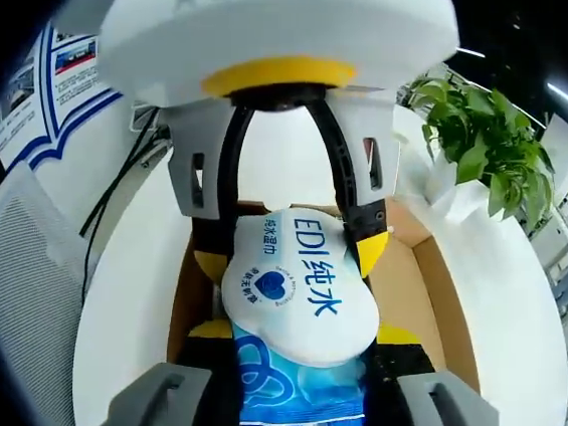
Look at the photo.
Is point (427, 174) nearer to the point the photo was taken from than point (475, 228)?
no
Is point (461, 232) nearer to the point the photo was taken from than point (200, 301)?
no
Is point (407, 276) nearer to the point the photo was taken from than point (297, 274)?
no
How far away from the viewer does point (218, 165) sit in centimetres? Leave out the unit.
9.3
